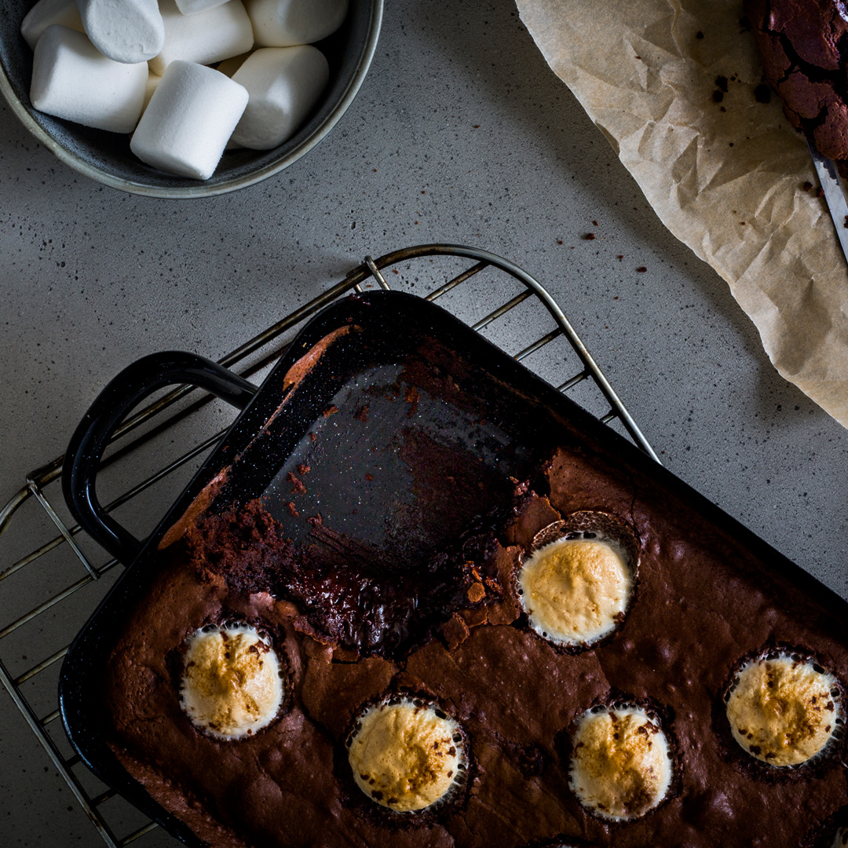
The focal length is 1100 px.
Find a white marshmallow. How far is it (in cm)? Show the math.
Position in the image: (189, 120)
Edge pixels: (159, 167), (219, 74)
Apparent size = √((219 − 159)² + (167 − 74)²) = 111 px
True size ≈ 3.0 cm
Distance = focal length × true size ÷ apparent size = 1100 × 3.0 ÷ 111 = 29.7 cm
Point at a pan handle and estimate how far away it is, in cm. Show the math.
Position in the image: (109, 422)
Edge pixels: (74, 517), (192, 353)
Apparent size = √((192 − 74)² + (517 − 353)²) = 202 px
True size ≈ 5.1 cm
Distance = focal length × true size ÷ apparent size = 1100 × 5.1 ÷ 202 = 27.8 cm
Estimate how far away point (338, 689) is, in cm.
29.7
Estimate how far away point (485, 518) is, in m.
0.308
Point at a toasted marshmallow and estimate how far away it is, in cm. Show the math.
Position in the image: (406, 754)
Edge pixels: (348, 740), (465, 769)
Apparent size = √((465 − 348)² + (769 − 740)²) = 121 px
True size ≈ 3.2 cm
Distance = focal length × true size ÷ apparent size = 1100 × 3.2 ÷ 121 = 29.1 cm
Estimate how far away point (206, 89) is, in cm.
29.2
